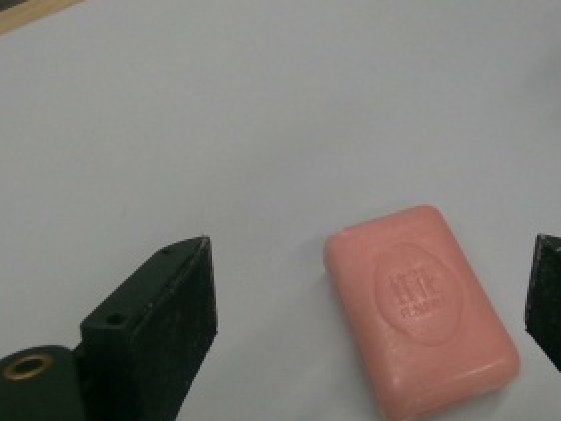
> From end to end, how long is the pink soap located at <437, 349>?
A. 5.1 inches
B. 3.0 inches
B
> 1 inch of clearance, enough for the pink soap located at <437, 349>?
A. Yes
B. No
B
